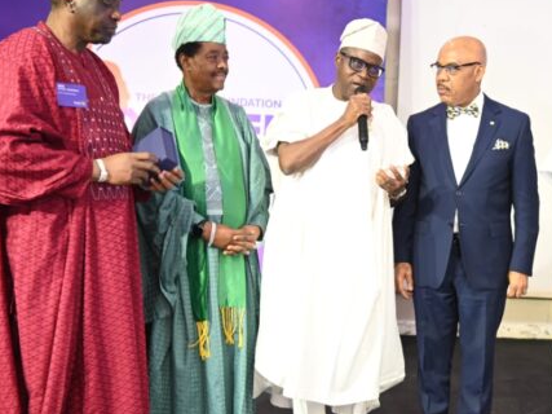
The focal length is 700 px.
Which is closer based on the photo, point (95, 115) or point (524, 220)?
point (95, 115)

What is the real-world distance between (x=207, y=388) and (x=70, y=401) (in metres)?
0.64

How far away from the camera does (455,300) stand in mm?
2987

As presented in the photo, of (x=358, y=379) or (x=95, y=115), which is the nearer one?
(x=95, y=115)

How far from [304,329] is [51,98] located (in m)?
1.26

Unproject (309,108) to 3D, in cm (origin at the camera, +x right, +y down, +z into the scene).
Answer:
(14, -40, 283)

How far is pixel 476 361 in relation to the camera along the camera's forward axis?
291cm

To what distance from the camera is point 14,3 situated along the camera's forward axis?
525cm

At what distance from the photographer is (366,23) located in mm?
2719

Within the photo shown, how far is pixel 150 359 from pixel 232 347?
317 mm

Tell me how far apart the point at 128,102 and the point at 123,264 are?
10.5ft

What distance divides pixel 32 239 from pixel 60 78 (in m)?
0.50

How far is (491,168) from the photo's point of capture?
2.83 m

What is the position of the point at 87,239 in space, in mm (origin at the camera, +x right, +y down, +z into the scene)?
(-576, 100, 2182)

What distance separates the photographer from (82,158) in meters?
2.12

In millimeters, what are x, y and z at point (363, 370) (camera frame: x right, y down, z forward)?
(343, 637, 2737)

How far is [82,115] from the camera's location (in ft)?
7.32

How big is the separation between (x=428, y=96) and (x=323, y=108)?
2722 mm

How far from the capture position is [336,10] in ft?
16.6

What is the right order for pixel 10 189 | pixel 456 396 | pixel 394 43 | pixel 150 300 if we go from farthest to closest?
pixel 394 43, pixel 456 396, pixel 150 300, pixel 10 189

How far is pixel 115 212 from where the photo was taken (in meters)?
2.28

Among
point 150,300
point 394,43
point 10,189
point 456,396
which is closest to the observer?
point 10,189

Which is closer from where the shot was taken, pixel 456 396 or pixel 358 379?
pixel 358 379
